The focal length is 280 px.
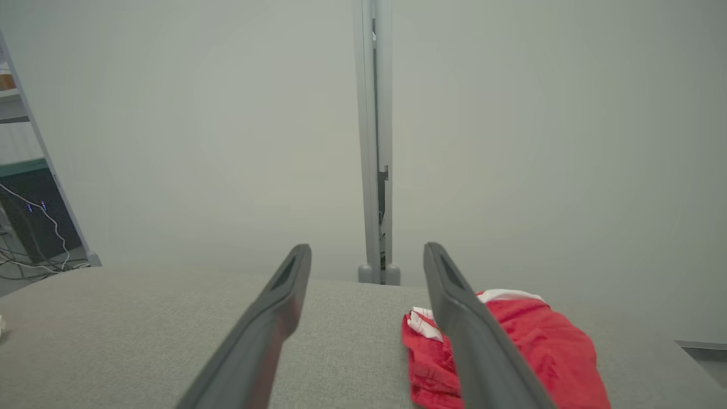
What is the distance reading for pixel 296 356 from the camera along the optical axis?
0.302 metres

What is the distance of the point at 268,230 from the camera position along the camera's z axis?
754mm

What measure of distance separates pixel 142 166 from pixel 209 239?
0.269 metres

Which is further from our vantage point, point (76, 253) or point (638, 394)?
point (76, 253)

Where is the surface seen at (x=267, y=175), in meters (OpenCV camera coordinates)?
(-0.238, -0.067, 0.703)

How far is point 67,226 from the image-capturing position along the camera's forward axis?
1.321 meters

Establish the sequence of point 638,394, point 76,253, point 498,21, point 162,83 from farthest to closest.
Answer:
point 76,253
point 162,83
point 498,21
point 638,394

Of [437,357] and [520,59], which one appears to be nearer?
[437,357]

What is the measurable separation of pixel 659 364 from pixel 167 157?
99.6 cm

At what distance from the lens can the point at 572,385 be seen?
0.715 ft

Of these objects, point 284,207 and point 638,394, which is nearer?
point 638,394

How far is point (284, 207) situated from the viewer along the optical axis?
0.723 meters

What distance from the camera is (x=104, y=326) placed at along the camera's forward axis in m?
0.361

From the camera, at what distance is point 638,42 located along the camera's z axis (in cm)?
48.3

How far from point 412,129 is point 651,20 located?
460 mm

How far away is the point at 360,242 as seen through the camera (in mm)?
718

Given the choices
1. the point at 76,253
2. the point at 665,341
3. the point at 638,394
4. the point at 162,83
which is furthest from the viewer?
the point at 76,253

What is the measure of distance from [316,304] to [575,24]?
2.152 ft

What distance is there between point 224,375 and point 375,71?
2.042ft

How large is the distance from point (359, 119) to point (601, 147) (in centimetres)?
49.5

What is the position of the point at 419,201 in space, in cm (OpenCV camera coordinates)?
(13.2, -0.1, 66.4)

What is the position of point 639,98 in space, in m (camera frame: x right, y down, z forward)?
(0.522, -0.196, 0.511)

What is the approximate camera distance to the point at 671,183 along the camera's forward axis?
1.787 ft
